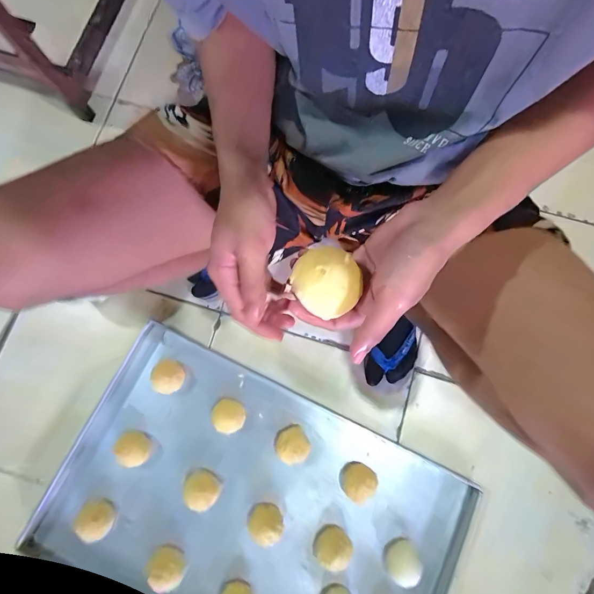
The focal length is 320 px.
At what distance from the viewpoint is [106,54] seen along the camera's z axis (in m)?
0.773

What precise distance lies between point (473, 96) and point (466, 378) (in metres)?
0.272

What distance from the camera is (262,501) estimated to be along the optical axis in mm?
595

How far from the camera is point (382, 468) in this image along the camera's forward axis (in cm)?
60.2

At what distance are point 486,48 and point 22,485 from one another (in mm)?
919

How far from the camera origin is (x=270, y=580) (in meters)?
0.588

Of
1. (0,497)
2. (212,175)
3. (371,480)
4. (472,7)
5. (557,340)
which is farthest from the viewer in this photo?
(0,497)

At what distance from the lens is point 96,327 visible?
2.172 ft

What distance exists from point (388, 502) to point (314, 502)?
0.447ft

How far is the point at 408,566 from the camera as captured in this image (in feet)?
1.823

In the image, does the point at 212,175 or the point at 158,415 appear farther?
the point at 158,415

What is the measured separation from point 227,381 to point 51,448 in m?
0.383

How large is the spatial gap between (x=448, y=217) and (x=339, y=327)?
117mm

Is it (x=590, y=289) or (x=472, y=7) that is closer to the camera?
(x=472, y=7)

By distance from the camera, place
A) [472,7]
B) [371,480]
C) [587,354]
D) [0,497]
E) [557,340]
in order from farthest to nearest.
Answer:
[0,497], [371,480], [557,340], [587,354], [472,7]

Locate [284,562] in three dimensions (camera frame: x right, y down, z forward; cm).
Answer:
(-2.3, 48.3, 58.6)

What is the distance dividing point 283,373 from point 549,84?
1.785 ft

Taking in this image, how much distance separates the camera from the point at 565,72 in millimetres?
202

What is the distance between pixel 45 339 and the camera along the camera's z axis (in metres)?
0.611

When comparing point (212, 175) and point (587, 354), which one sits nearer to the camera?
point (587, 354)

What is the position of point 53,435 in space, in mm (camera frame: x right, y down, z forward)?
(-492, 281, 654)

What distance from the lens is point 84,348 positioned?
655 millimetres

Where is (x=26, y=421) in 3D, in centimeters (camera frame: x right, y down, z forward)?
(-54.5, 25.1, 65.2)
